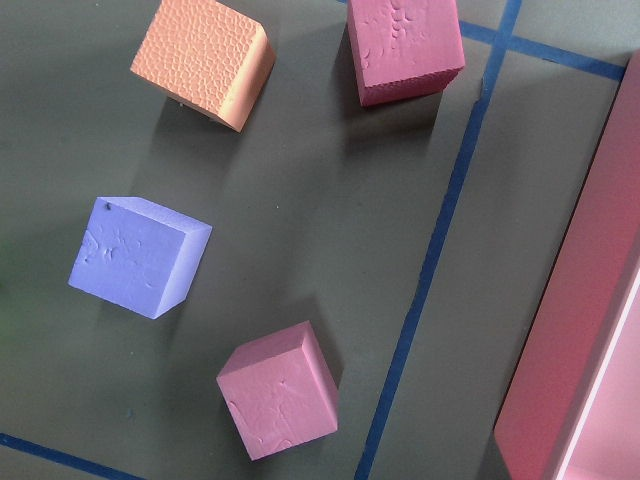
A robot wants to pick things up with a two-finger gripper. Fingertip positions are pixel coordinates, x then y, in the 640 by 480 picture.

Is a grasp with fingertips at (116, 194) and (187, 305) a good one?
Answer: Yes

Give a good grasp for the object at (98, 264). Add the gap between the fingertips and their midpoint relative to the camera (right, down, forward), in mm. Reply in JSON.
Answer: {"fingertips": [[127, 313], [166, 191]], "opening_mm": 90, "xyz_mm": [-120, 10, 319]}

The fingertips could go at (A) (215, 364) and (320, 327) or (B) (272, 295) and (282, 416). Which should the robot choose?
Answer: A

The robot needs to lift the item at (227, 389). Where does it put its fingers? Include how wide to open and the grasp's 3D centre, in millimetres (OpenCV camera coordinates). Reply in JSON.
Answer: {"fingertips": [[215, 351], [339, 361]], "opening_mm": 87, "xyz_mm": [-31, 82, 322]}

